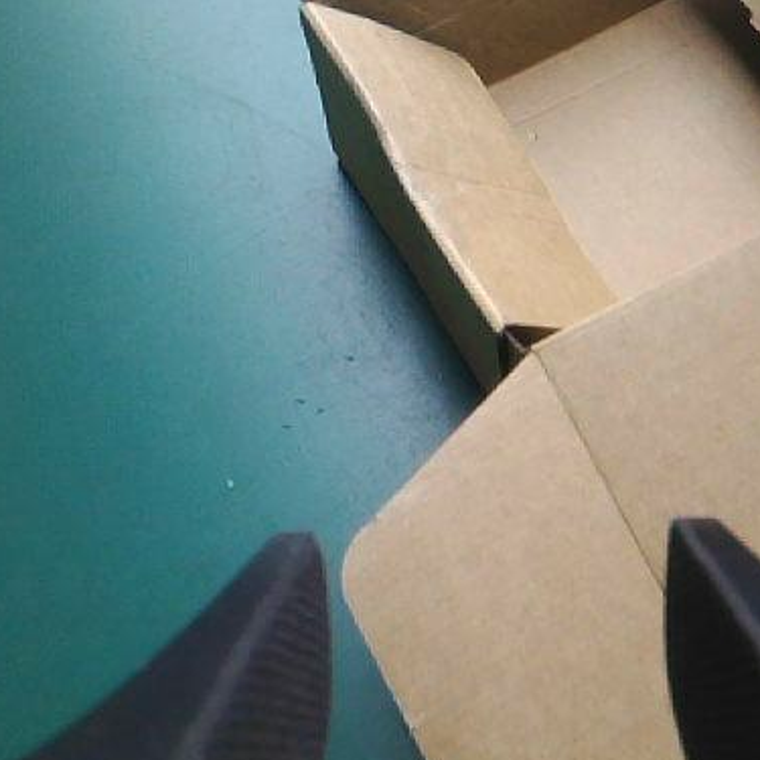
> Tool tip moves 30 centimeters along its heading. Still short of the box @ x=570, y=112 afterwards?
yes
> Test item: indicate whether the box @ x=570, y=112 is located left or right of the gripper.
right
